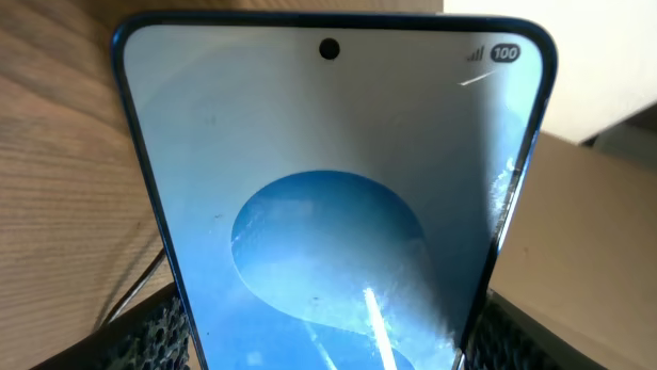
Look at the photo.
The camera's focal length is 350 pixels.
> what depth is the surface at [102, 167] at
about 0.164 metres
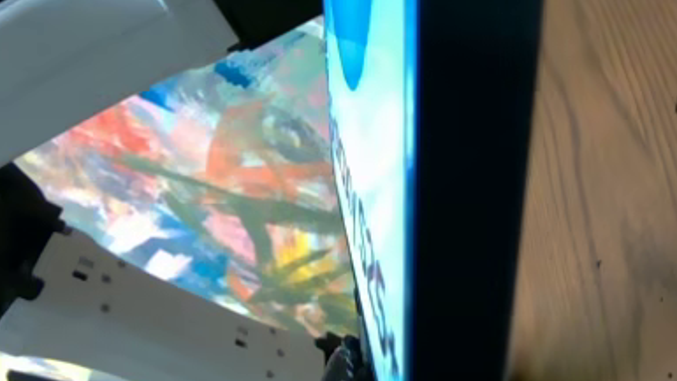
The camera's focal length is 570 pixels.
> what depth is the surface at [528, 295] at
about 0.458 metres
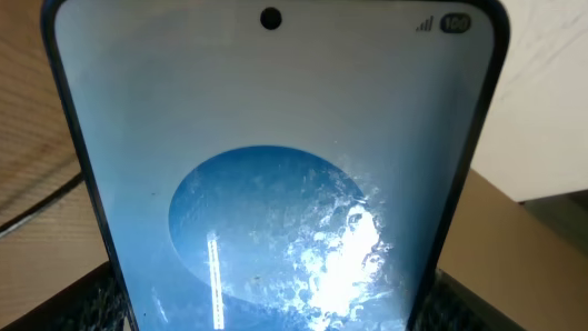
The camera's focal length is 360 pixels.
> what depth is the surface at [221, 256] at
about 0.080 metres
